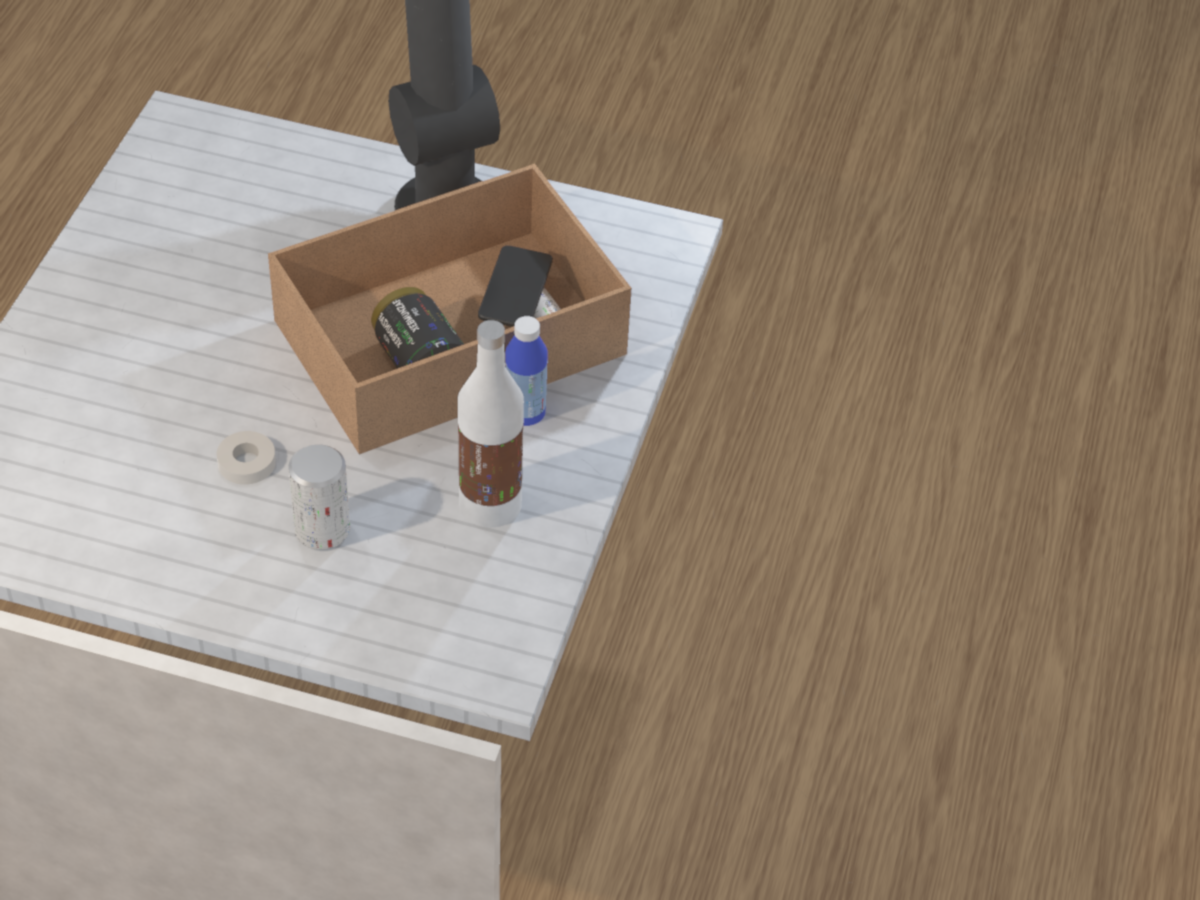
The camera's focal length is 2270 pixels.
<question>Say the depth of the bottle located at column 529, row 368.
a: 6.03 metres b: 13.17 metres c: 28.75 metres d: 2.76 metres</question>
<answer>d: 2.76 metres</answer>
<question>Could you check if the surface at column 299, row 288 is closer to the camera than 4 metres?
a: No b: Yes</question>
<answer>b: Yes</answer>
<question>Give an estimate of the distance between the jar located at column 412, row 327 and the phone located at column 515, row 285.
a: 0.16 metres b: 0.34 metres</question>
<answer>a: 0.16 metres</answer>
<question>Camera-to-phone located at column 515, row 285 range?
a: 2.91 metres b: 4.85 metres</question>
<answer>a: 2.91 metres</answer>
<question>Camera-to-jar located at column 412, row 327 range?
a: 1.34 metres b: 0.30 metres c: 0.64 metres d: 2.82 metres</question>
<answer>d: 2.82 metres</answer>
<question>How far is the surface at column 415, row 715 from where the picture was taken?
a: 2.18 metres b: 0.85 metres c: 1.36 metres d: 3.50 metres</question>
<answer>d: 3.50 metres</answer>
